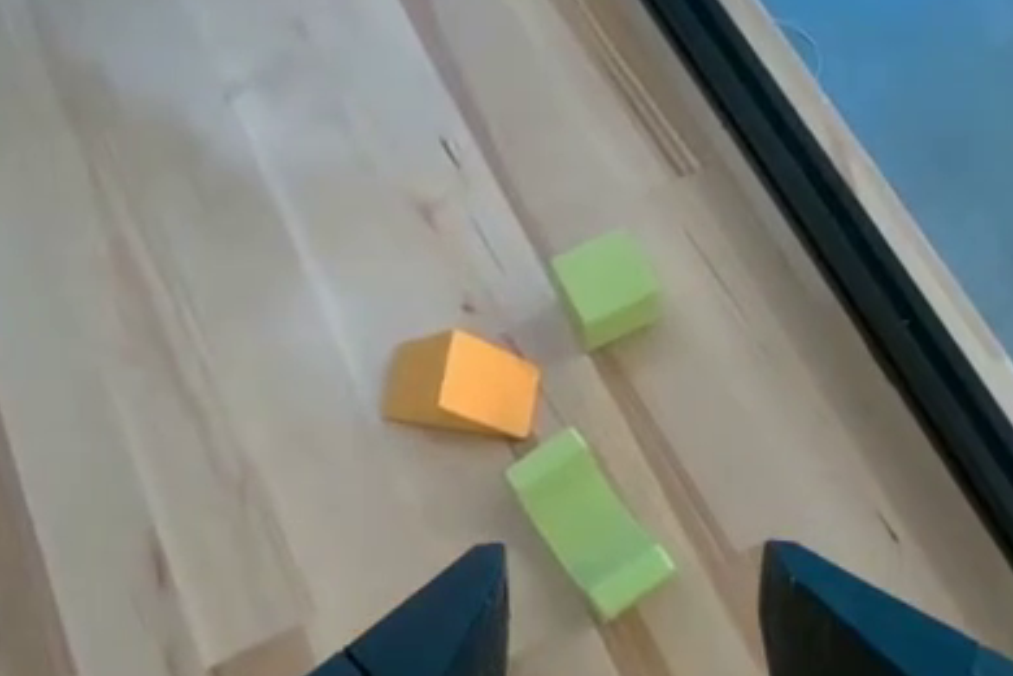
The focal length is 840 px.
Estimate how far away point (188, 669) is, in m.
0.307
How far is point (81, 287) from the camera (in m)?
0.352
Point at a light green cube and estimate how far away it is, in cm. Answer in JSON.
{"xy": [606, 287], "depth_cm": 30.5}
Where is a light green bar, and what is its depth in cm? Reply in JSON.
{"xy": [593, 521], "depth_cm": 30.3}
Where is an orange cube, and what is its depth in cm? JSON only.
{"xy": [463, 383], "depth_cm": 30.3}
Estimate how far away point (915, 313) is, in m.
0.305
